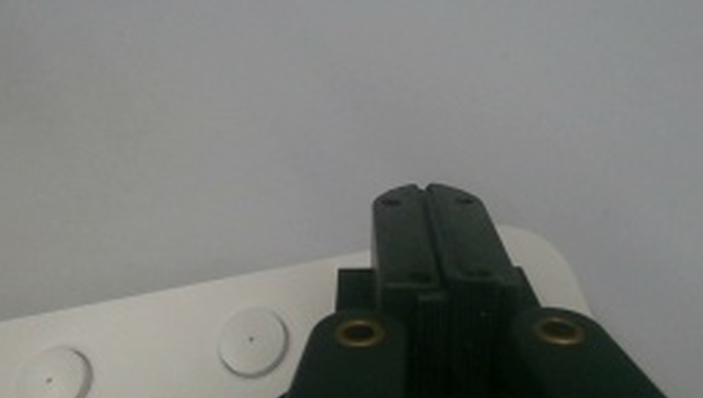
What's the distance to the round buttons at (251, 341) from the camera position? 12.8 cm
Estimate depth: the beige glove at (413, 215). I can't see the beige glove here.
